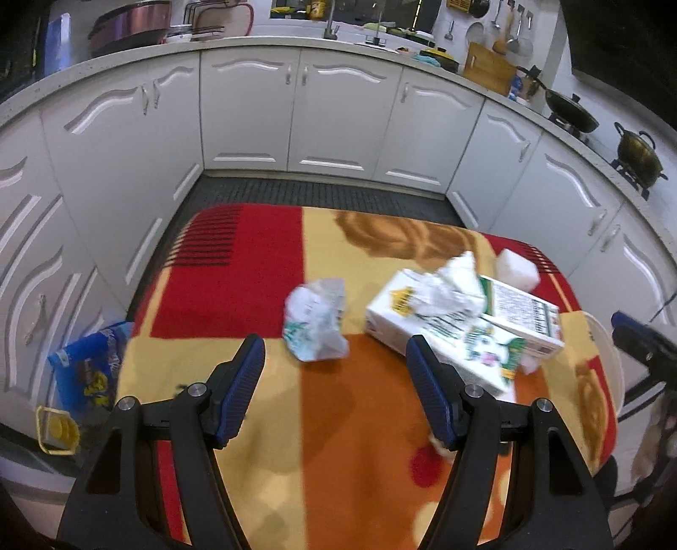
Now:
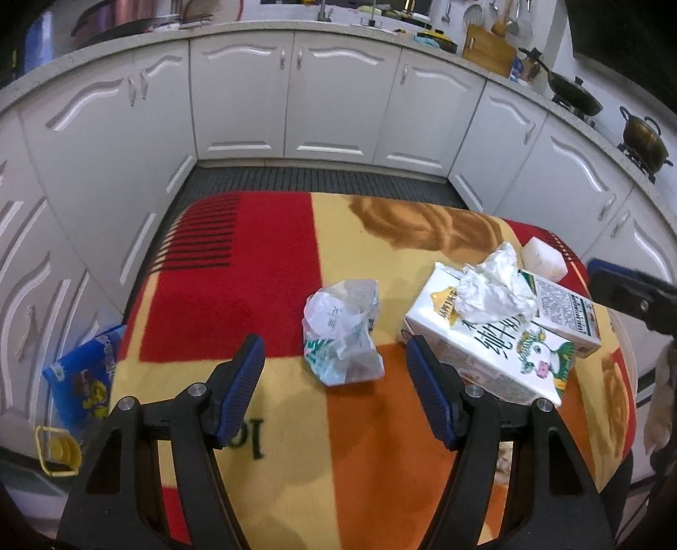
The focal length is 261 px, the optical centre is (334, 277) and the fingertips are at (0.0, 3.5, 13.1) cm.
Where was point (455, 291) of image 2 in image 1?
[411, 289]
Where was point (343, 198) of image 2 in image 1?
[331, 212]
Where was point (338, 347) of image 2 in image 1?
[311, 330]
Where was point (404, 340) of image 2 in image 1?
[370, 331]
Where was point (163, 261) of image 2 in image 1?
[174, 258]
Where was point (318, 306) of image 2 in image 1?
[298, 298]
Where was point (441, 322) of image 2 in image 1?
[397, 314]
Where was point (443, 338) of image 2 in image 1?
[399, 327]
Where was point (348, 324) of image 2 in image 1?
[320, 313]
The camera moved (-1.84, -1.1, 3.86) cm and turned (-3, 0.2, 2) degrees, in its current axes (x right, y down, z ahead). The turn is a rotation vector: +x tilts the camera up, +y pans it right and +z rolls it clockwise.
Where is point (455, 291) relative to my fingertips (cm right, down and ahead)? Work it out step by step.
In image 1: (411, 289)
Lens distortion: too large to triangulate
Estimated depth ≈ 14.9 cm
Right of the camera ≈ 7.5 cm
Down from the camera ≈ 0.9 cm
Offset = (right, down, depth) - fingertips = (7.5, 0.9, 14.9) - (0.0, 3.5, 13.1) = (7.5, -2.6, 1.8) cm
Between the fingers? no
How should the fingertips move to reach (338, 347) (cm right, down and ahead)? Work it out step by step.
In image 1: (311, 330)
Lens distortion: small
Without the rotation = (311, 330) rotated by (3, -0.2, -2) degrees = (312, 317)
Disparity in y = 317 - 347 = -30 px
Pixels from centre = 317 - 277 = 40 px
Depth = (focal length * move down - pixels from centre * move ahead) / disparity = (261 * (-1.1) - 40 * 3.86) / (-30) = (-287.1 - 154.4) / (-30) = -441.5 / (-30) = 14.7 cm
Right of the camera ≈ 0.2 cm
Down from the camera ≈ 4.1 cm
Offset = (right, down, depth) - fingertips = (0.2, 4.1, 14.7) - (0.0, 3.5, 13.1) = (0.2, 0.6, 1.6) cm
Between the fingers? maybe
